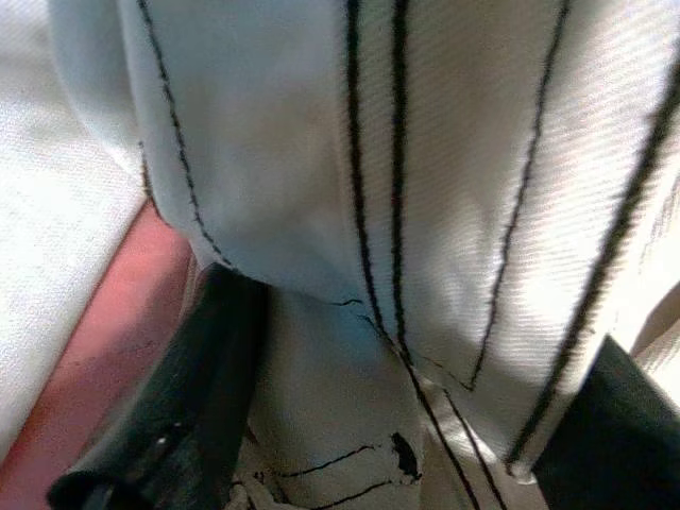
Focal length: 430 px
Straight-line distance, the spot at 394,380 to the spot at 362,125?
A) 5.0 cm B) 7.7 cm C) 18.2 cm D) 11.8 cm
A)
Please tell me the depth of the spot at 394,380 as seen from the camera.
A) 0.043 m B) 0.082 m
B)
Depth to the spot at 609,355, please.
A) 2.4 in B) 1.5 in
A)
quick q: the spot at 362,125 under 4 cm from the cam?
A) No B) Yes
A)
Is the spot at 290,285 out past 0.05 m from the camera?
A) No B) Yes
B)
